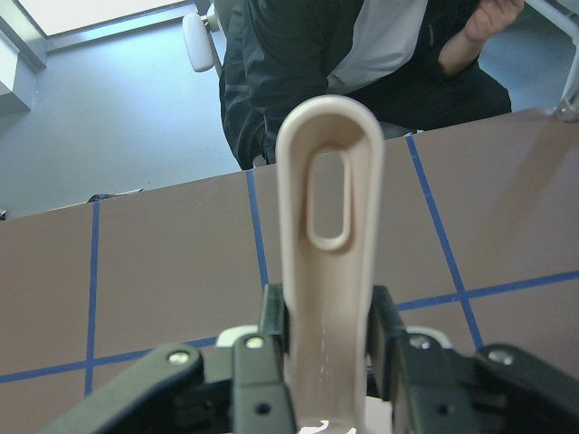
- Of the spot at (223, 298) and the spot at (74, 22), is the latter farther from the camera?
- Yes
- Please estimate how far the spot at (74, 22) lies from the spot at (223, 298).
- Around 186.9 cm
- Depth estimate for the spot at (357, 303), please.
- Around 14.1 cm
- From the camera's point of view, is the spot at (207, 311) more than 100 cm away?
- No
- What's the depth of the spot at (344, 356) in this frame?
- Around 15.0 cm
